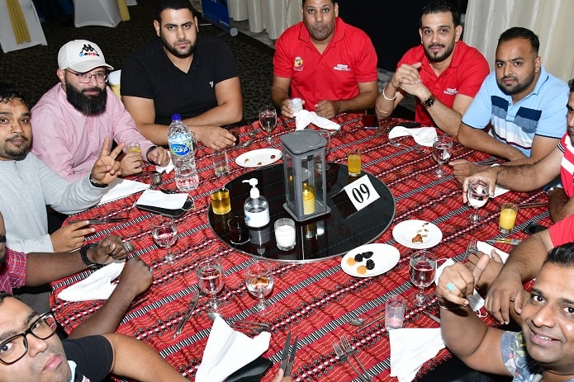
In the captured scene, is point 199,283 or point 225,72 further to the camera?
point 225,72

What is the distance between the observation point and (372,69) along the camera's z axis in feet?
13.9

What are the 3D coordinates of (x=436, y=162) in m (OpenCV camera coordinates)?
(0.84, -0.16, 2.91)

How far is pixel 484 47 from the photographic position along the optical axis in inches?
196

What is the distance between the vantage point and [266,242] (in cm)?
239

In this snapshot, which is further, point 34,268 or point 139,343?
point 34,268

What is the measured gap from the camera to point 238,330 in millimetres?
1958

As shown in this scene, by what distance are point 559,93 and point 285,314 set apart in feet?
7.19

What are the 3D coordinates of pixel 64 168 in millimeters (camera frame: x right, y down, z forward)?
(-1320, -127, 3235)

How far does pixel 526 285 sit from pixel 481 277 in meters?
0.19

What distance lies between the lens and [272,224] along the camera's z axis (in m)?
2.54

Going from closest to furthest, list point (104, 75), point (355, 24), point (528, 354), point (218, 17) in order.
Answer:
point (528, 354)
point (104, 75)
point (355, 24)
point (218, 17)

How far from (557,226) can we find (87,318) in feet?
6.56

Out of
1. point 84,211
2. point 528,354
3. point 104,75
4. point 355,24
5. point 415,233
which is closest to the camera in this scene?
point 528,354

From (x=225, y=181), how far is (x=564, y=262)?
6.13 ft

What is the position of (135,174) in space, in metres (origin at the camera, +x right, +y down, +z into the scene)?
(-0.85, -0.09, 3.04)

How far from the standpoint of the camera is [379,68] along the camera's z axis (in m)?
6.55

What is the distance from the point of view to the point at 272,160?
10.2ft

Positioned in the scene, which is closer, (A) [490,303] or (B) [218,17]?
(A) [490,303]

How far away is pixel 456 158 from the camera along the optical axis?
117 inches

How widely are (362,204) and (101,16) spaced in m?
7.56

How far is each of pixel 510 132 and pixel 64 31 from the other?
7.64m

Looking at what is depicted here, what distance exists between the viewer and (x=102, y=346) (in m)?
1.81
